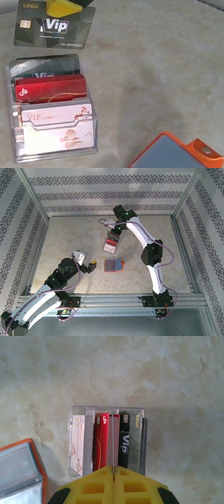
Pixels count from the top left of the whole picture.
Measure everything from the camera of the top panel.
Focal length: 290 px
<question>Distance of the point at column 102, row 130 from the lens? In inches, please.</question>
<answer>16</answer>
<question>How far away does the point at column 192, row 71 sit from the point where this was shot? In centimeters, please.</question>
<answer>54</answer>
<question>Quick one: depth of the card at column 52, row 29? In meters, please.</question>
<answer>0.32</answer>
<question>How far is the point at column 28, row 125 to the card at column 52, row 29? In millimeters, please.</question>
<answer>114</answer>
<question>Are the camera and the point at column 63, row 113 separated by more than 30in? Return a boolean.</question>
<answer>false</answer>
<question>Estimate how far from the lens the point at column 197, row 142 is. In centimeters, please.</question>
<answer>32</answer>
